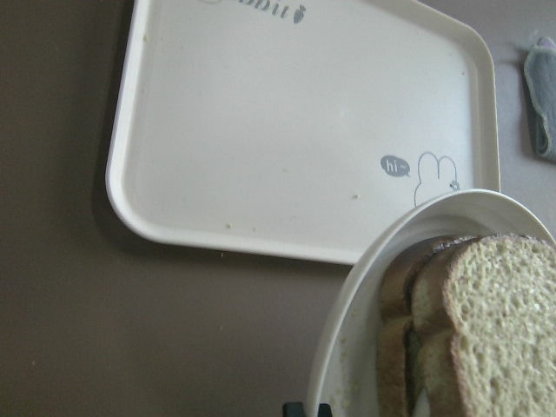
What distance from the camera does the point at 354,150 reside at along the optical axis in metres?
0.302

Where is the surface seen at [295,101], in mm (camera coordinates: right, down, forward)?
(12, -78, 287)

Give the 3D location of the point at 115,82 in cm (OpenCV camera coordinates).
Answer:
(-9.5, -7.6, 23.7)

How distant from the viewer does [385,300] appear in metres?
0.185

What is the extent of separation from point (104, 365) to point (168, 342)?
33mm

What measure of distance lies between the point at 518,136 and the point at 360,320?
0.311m

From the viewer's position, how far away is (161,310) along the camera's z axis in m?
0.227

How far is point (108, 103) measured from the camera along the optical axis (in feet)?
0.765

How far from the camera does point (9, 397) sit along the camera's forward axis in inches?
7.52

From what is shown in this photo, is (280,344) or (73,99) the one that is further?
(280,344)

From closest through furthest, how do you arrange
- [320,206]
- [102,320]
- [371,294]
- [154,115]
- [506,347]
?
[506,347] < [371,294] < [102,320] < [154,115] < [320,206]

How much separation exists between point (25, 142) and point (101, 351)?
117 mm

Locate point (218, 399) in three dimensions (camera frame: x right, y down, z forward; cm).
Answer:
(-3.4, 10.8, 23.2)

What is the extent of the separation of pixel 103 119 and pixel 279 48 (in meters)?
0.132

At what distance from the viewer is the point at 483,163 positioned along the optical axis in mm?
363

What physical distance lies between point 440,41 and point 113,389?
14.68 inches

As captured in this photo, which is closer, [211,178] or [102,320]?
[102,320]

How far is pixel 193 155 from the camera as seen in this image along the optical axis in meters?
0.248

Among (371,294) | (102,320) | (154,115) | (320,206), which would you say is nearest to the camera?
(371,294)

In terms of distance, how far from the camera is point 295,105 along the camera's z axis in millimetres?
286

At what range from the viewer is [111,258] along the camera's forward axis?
0.220 m

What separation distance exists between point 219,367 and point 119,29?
0.687ft
